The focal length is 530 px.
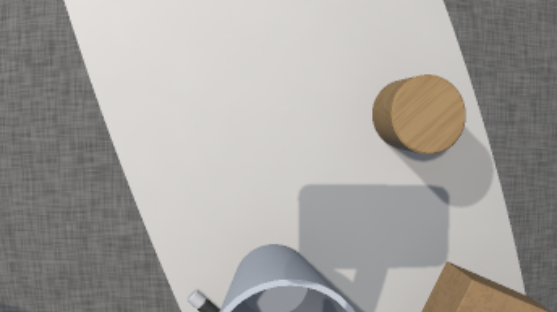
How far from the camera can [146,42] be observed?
32.6cm

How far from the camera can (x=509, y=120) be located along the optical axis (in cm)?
34.8

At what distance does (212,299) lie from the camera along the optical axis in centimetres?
34.1

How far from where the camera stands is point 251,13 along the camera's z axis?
0.329 m

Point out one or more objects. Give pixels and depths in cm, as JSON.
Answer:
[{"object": "cylinder", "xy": [420, 113], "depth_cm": 29.3}]

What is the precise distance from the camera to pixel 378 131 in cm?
33.4

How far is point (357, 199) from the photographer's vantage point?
1.123ft

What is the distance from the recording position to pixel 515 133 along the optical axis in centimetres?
34.9

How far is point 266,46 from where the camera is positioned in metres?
0.331
